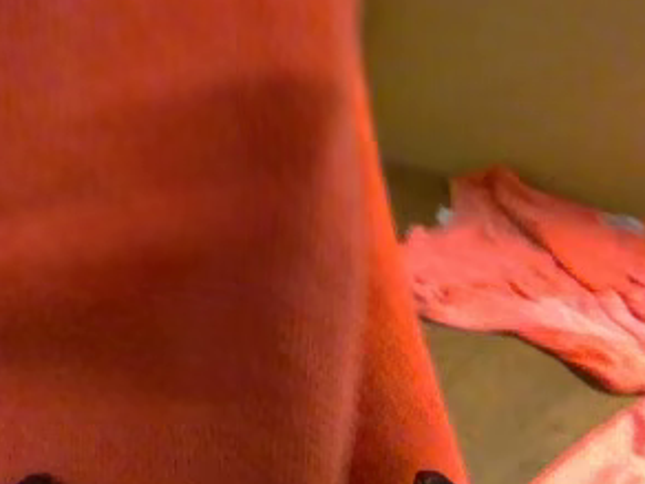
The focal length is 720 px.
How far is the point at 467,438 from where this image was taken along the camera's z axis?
0.54m

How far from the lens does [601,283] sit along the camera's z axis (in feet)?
2.40

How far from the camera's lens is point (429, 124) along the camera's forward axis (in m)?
0.96

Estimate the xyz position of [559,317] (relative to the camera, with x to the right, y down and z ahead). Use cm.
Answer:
(21.2, 6.8, 67.4)

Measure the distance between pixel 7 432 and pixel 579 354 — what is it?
59.6 centimetres

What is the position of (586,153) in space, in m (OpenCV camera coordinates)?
(0.301, -0.101, 0.871)

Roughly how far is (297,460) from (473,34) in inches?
33.97

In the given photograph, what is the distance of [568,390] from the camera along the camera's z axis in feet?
1.96

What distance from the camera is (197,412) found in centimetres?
9.0

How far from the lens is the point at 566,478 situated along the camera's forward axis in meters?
0.51

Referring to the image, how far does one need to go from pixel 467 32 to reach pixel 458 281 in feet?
1.11

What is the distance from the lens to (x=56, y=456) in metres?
0.09

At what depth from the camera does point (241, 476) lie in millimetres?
90

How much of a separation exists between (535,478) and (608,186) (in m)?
0.46

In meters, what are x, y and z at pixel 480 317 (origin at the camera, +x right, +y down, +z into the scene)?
(0.141, 0.068, 0.670)

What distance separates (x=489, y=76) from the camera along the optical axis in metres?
0.90

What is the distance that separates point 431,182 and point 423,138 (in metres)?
0.07
